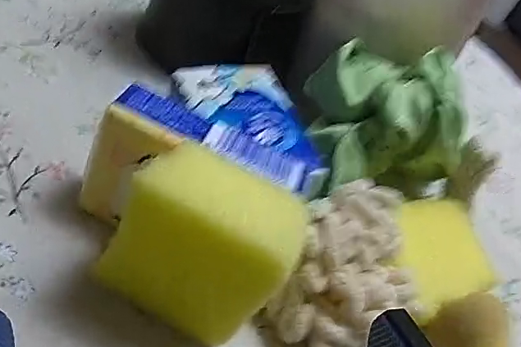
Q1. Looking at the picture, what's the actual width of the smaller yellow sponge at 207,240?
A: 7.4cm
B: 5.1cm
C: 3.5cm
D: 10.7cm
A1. B

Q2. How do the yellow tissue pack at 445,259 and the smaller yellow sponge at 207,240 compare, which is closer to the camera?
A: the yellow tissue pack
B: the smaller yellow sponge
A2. B

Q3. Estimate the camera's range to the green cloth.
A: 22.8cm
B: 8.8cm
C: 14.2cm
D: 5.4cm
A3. A

